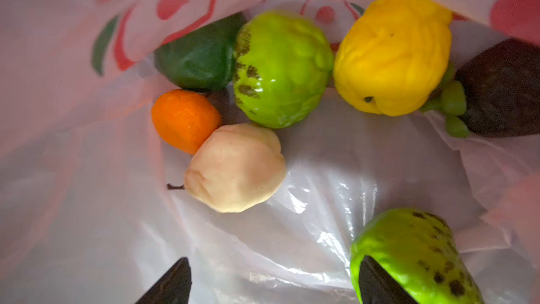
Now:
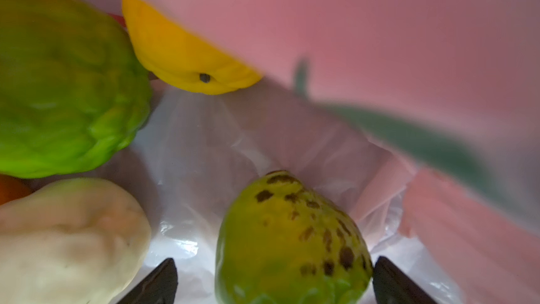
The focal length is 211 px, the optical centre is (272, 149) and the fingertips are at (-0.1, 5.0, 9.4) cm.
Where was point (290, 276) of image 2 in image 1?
[409, 260]
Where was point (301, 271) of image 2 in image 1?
[418, 261]
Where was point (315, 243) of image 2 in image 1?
[438, 258]
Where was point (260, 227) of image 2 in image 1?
[407, 225]
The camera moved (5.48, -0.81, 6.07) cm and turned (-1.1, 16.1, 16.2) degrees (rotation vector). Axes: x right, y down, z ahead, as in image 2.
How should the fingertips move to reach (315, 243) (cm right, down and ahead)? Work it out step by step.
Same point in image 1: (438, 258)
Lens distortion: small
Corrected for the turn = (438, 258) rotated by (1.1, -16.1, -16.2) degrees = (375, 201)
Parallax in x = 375 - 315 = 60 px
Pixels from centre = 375 - 272 = 103 px
Depth = (focal length × move right - pixels from centre × move ahead) / parallax = (211 × 5.48 - 103 × 6.07) / 60 = (1156.28 - 625.21) / 60 = 531.07 / 60 = 8.9 cm
Right of the camera ≈ 1.8 cm
Down from the camera ≈ 3.7 cm
From the fingertips = (right, down, depth) - fingertips = (1.8, 3.7, 8.9) - (-0.1, 5.0, 9.4) = (1.9, -1.3, -0.5) cm
Between the fingers? maybe
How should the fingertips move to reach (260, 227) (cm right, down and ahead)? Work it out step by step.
Same point in image 1: (407, 225)
Lens distortion: small
Corrected for the turn = (407, 225) rotated by (1.1, -16.1, -16.2) degrees = (347, 183)
Parallax in x = 347 - 260 = 87 px
Pixels from centre = 347 - 272 = 75 px
Depth = (focal length × move right - pixels from centre × move ahead) / parallax = (211 × 5.48 - 75 × 6.07) / 87 = (1156.28 - 455.25) / 87 = 701.03 / 87 = 8.1 cm
Right of the camera ≈ -0.5 cm
Down from the camera ≈ 2.8 cm
From the fingertips = (right, down, depth) - fingertips = (-0.5, 2.8, 8.1) - (-0.1, 5.0, 9.4) = (-0.4, -2.2, -1.3) cm
Between the fingers? no
